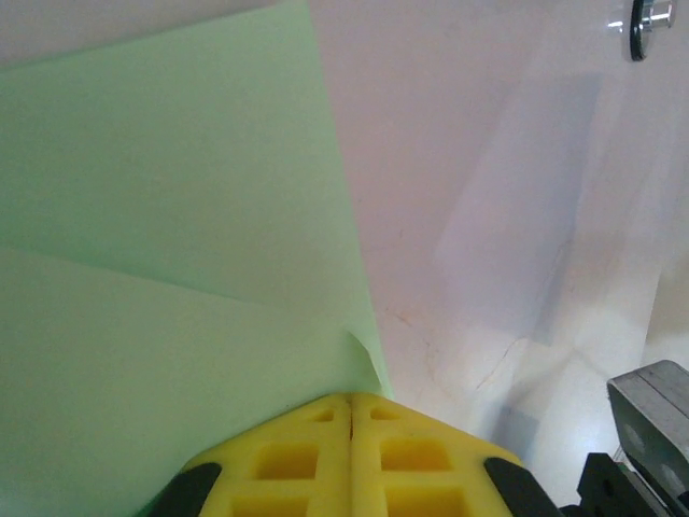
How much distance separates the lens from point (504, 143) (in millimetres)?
132

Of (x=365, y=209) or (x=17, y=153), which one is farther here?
(x=365, y=209)

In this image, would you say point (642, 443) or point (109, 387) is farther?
point (642, 443)

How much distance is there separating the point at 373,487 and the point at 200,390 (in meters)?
0.031

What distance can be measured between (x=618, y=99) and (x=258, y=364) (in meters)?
0.243

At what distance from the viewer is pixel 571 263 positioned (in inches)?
8.34

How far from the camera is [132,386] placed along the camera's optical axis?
6.0 cm

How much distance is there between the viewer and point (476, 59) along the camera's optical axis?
4.37 inches

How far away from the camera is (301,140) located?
74 mm

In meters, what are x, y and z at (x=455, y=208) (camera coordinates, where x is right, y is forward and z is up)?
(0.031, 0.117, 0.014)

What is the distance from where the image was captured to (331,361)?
0.090m

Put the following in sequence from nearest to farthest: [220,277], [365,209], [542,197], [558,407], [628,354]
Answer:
1. [220,277]
2. [365,209]
3. [542,197]
4. [558,407]
5. [628,354]

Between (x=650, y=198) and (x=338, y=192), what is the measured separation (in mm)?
383

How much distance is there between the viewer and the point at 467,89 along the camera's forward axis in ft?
0.363

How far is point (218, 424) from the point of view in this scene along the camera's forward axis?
0.235 ft

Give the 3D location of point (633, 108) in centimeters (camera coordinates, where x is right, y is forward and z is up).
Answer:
(17.4, 25.3, 9.0)

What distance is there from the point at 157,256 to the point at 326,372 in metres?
0.045
